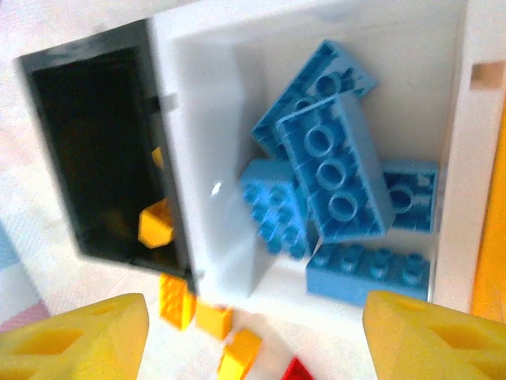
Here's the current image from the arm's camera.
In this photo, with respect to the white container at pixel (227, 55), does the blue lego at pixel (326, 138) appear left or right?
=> Right.
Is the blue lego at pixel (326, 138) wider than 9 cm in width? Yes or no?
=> No.
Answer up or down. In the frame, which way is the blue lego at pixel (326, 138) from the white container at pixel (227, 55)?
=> Down.
